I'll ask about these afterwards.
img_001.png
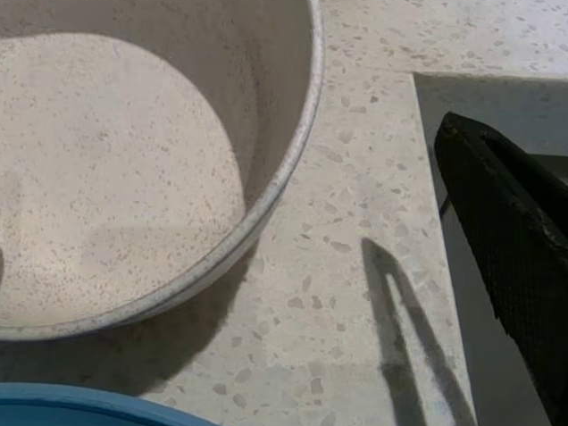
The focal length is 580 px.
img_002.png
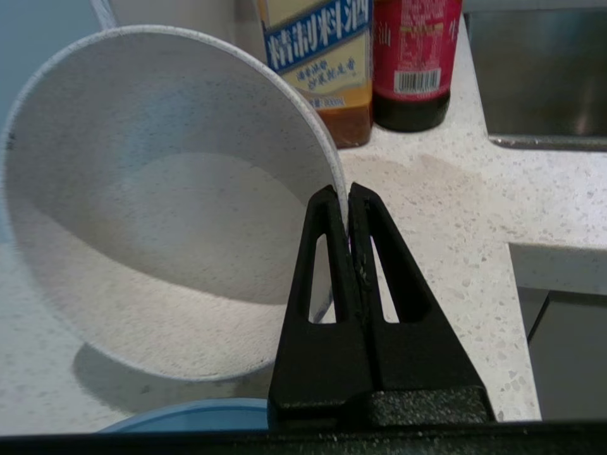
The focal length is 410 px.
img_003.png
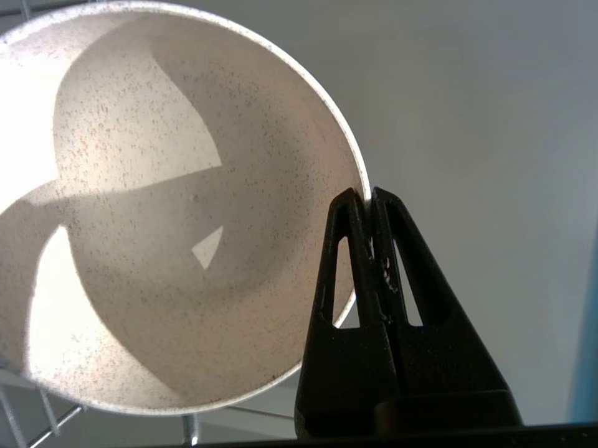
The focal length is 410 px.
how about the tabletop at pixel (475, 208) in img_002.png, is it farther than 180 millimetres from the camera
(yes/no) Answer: yes
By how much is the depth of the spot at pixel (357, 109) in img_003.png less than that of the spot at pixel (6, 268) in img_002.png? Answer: 48 millimetres
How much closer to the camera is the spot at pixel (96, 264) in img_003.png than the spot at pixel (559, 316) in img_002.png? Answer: 107 millimetres
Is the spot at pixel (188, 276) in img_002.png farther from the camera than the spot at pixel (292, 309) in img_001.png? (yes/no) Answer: yes
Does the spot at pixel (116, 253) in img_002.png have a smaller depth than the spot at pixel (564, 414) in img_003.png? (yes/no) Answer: yes
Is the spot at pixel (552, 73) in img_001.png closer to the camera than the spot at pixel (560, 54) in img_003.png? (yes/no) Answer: no
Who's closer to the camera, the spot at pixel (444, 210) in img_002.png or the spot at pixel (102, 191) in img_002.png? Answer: the spot at pixel (102, 191) in img_002.png
